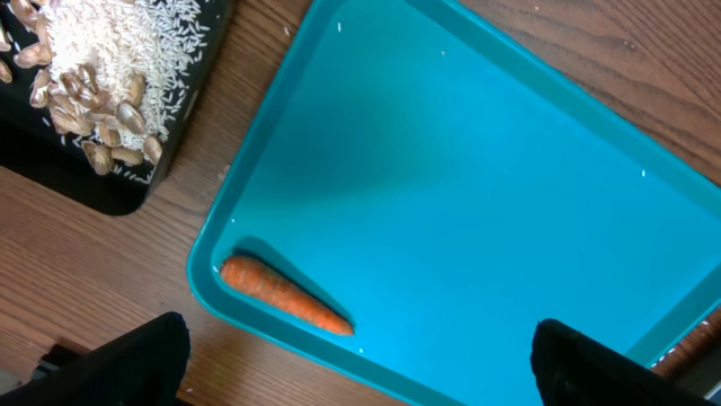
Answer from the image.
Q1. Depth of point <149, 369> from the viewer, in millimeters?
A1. Point <149, 369> sits about 78 mm away.

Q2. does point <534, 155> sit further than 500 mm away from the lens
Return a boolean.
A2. false

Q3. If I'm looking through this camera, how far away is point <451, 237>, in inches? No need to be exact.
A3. Close to 12 in.

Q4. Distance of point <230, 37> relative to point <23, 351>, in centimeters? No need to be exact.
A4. Close to 36 cm.

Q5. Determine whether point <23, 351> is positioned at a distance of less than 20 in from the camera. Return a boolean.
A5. true

